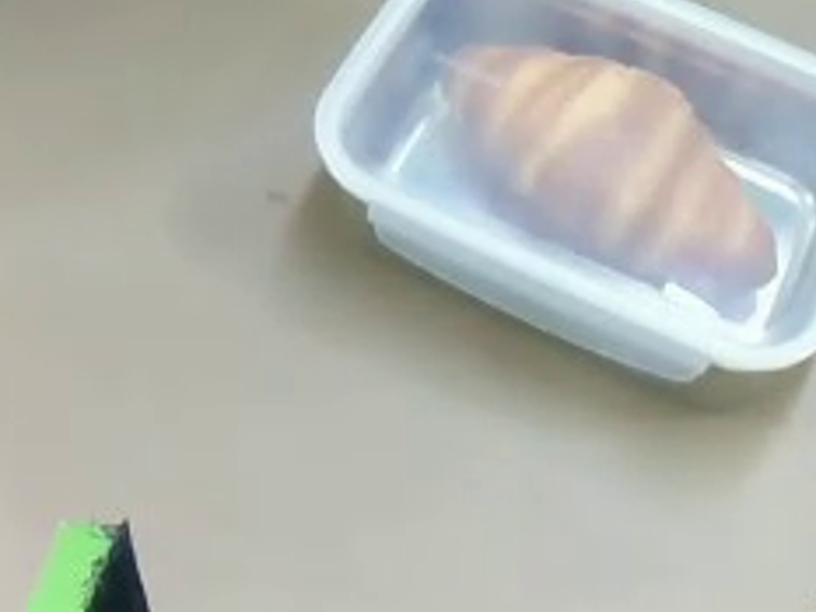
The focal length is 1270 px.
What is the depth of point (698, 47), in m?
0.471
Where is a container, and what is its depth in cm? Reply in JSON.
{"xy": [800, 127], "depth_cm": 47.1}
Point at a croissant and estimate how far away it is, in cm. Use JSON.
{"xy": [590, 145], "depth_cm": 45.9}
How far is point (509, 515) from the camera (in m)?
0.418
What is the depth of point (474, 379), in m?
0.445
